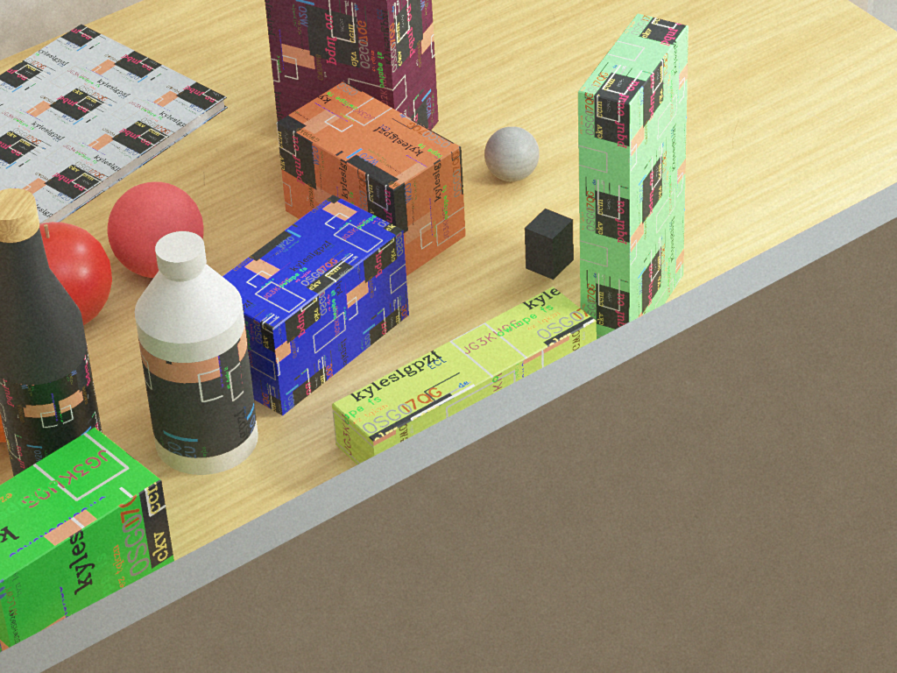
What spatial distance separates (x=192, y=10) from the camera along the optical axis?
6.962ft

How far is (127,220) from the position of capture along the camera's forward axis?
183.2cm

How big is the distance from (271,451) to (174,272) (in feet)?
0.526

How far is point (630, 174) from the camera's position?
5.539ft

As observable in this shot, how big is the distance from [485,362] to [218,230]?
0.273 metres

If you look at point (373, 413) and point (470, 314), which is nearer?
point (373, 413)

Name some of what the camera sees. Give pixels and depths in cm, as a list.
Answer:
- box (633, 173): 169.4 cm

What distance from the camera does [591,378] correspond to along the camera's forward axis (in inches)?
47.74

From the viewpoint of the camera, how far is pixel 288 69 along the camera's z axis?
1939 mm

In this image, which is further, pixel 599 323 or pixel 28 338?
pixel 599 323

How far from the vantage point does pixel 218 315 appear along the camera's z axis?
1.654m

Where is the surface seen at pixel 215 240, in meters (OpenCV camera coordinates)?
(-0.165, -0.068, 1.903)

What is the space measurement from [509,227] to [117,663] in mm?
830

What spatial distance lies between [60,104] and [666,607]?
838mm

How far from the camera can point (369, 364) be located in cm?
179.6

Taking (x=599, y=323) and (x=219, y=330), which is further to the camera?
(x=599, y=323)

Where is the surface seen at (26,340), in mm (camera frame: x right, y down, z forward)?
(-253, 2, 1603)

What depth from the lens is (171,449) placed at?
67.57 inches
